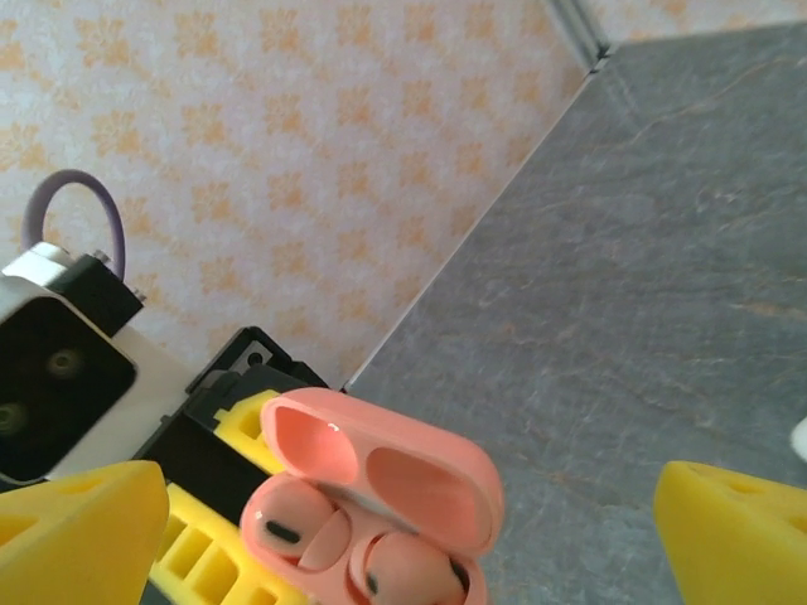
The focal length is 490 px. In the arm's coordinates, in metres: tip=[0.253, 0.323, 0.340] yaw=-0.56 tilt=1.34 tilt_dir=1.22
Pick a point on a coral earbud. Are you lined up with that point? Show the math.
Coral earbud: at (407, 572)
Where the gripper would land if lowered straight down: (422, 489)
Offset right in the image ≈ -0.006 m
Offset up in the image ≈ -0.013 m
Image right, in the arm's axes = (cos(yaw), sin(yaw)) = (cos(-0.56), sin(-0.56)) = (0.847, -0.531)
Image up, in the arm's axes = (-sin(yaw), cos(yaw)) = (0.531, 0.847)
Move = offset right × image right + offset up × image up = -0.006 × (0.847, -0.531) + (-0.013) × (0.531, 0.847) = (-0.012, -0.008) m
New position = tip + move = (0.253, 0.323) + (-0.012, -0.008) = (0.241, 0.315) m
Length of the move = √((-0.012)² + (-0.008)²) = 0.014 m
Lined up (within 0.02 m)? 0.014 < 0.02, so yes
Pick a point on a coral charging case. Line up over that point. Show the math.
Coral charging case: at (394, 472)
Where the gripper would land if lowered straight down: (422, 489)
Offset right in the image ≈ -0.005 m
Offset up in the image ≈ 0.004 m
Image right, in the arm's axes = (cos(yaw), sin(yaw)) = (cos(-0.56), sin(-0.56)) = (0.847, -0.531)
Image up, in the arm's axes = (-sin(yaw), cos(yaw)) = (0.531, 0.847)
Move = offset right × image right + offset up × image up = -0.005 × (0.847, -0.531) + 0.004 × (0.531, 0.847) = (-0.002, 0.006) m
New position = tip + move = (0.253, 0.323) + (-0.002, 0.006) = (0.251, 0.329) m
Length of the move = √((-0.002)² + 0.006²) = 0.006 m
Lined up to begin with (within 0.02 m)? 0.006 < 0.02, so yes
